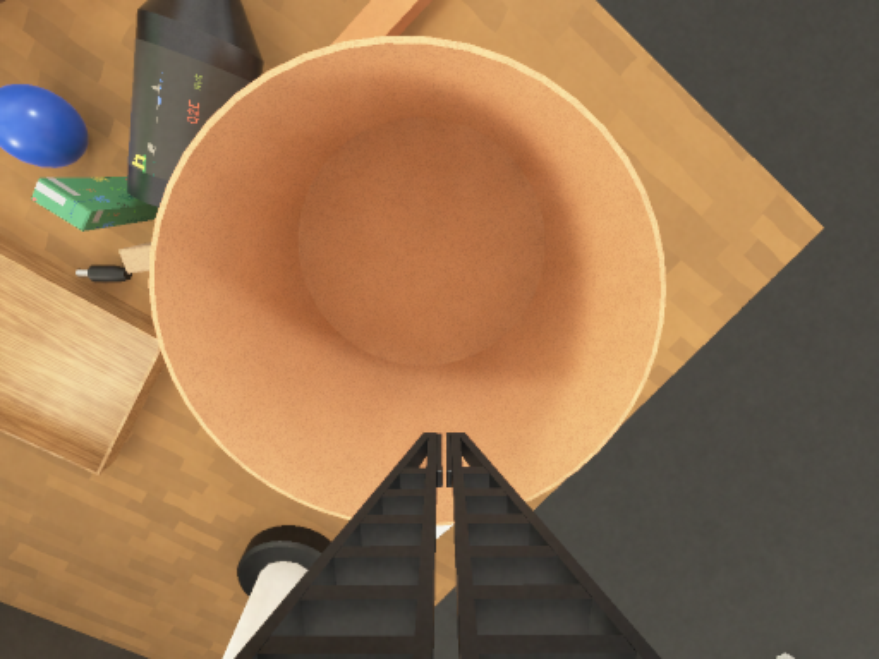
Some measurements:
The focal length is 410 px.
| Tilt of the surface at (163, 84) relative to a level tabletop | 3° |
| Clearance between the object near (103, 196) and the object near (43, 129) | 2 cm |
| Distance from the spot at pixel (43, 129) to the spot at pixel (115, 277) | 9 cm |
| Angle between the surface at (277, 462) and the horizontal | 90° |
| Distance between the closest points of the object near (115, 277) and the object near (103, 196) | 4 cm |
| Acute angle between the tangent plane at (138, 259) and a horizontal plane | 0° |
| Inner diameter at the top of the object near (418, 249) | 17 cm |
